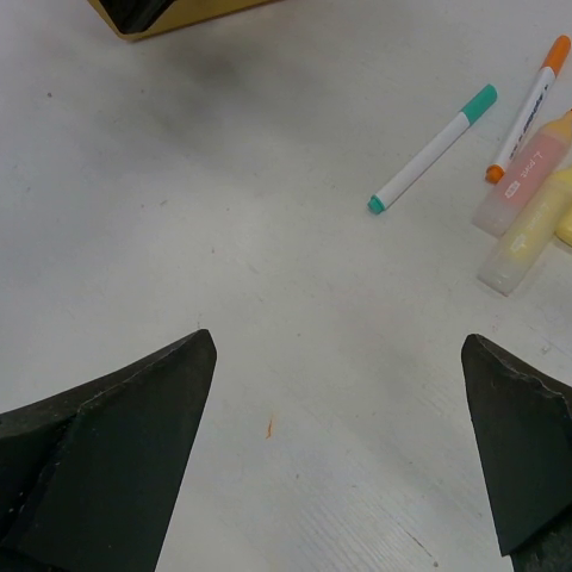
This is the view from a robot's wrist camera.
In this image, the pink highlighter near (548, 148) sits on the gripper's right.
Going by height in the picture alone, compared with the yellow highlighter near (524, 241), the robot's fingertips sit lower.
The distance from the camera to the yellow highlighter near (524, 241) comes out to 28.0 centimeters.
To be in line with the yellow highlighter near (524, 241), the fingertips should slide 10.7 centimeters right.
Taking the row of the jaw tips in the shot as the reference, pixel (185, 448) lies below it.
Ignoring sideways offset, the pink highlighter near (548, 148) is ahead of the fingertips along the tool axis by 17.9 centimeters.
